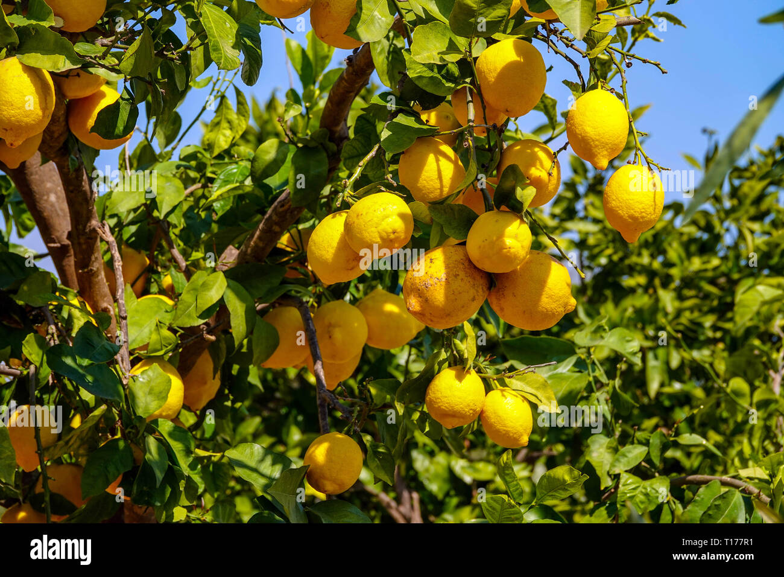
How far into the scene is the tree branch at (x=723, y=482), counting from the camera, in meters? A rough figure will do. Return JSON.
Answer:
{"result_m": 1.44}
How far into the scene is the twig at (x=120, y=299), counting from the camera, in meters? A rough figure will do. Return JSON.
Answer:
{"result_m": 1.28}
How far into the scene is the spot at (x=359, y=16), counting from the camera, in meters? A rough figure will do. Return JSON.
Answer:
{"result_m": 1.06}
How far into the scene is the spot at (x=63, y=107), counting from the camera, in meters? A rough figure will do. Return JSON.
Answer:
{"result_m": 1.24}
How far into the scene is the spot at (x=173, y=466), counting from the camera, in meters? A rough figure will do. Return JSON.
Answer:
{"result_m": 1.24}
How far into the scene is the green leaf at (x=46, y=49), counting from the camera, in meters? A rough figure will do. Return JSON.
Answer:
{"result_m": 1.08}
